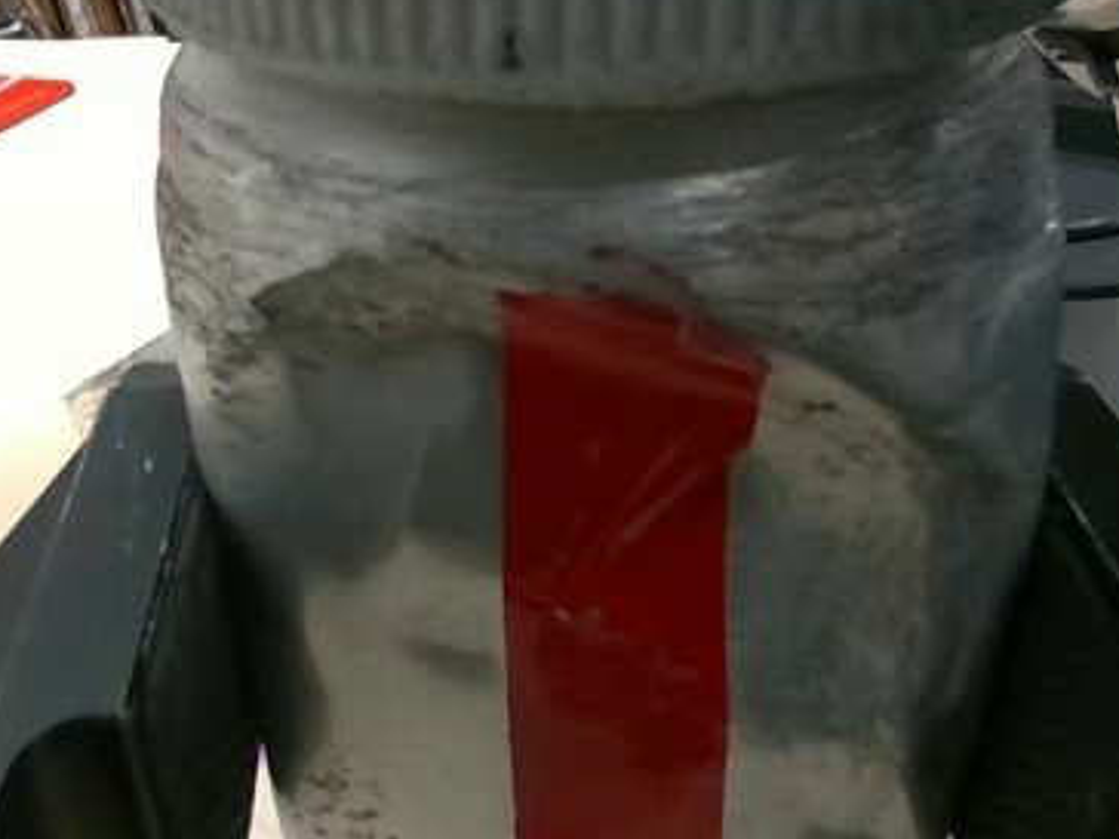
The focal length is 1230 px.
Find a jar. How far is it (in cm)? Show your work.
Position in the image: (628, 563)
Edges: (179, 356), (1052, 356)
Span in the image = 1052 − 179 = 873 px
Actual span ≈ 4.6 cm
Depth = focal length × actual span / span in the image = 1230 × 4.6 / 873 = 6.5 cm
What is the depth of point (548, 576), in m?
0.062
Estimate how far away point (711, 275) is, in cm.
5.6
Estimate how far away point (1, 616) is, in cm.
6.4
